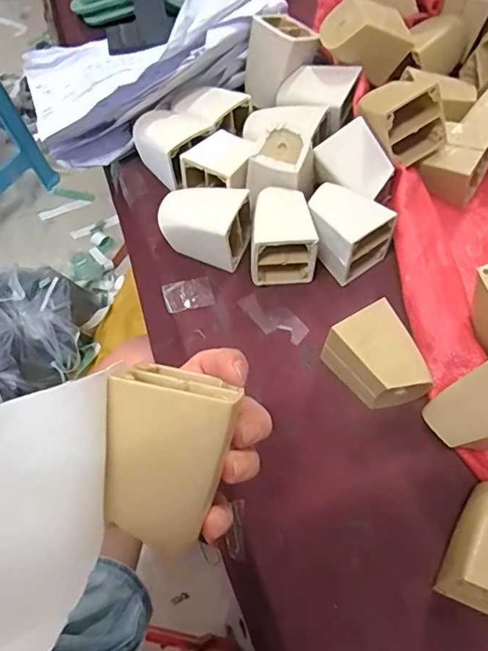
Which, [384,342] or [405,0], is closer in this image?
[384,342]

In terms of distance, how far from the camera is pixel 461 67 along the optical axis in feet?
2.00

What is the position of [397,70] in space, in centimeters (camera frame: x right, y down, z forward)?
(15.6, -26.0, 56.2)

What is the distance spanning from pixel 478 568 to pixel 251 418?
186 millimetres

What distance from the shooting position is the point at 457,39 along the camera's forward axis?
1.922 ft

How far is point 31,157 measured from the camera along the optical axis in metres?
1.46

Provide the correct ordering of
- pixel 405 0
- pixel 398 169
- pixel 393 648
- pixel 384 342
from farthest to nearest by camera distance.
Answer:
1. pixel 405 0
2. pixel 398 169
3. pixel 384 342
4. pixel 393 648

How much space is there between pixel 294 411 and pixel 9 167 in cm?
133.2

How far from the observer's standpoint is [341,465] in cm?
40.2

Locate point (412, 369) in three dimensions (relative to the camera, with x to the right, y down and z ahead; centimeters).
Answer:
(12.8, 3.6, 39.1)

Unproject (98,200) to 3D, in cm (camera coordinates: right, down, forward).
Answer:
(-42.1, -35.4, 148.3)

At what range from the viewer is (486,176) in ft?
1.81

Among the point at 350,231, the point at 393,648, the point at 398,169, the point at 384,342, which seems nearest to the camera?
the point at 393,648

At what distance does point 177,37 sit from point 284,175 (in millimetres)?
181

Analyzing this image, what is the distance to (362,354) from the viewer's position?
39.8cm

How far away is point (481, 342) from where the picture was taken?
0.42 meters

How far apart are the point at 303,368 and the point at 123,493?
0.26 meters

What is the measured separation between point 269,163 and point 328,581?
1.184 feet

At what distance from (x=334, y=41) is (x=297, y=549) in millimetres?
496

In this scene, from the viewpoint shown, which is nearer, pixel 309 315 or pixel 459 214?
pixel 309 315

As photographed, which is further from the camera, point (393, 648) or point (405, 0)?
point (405, 0)

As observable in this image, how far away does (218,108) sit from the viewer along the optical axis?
53.7 cm

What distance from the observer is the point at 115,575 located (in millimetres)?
436
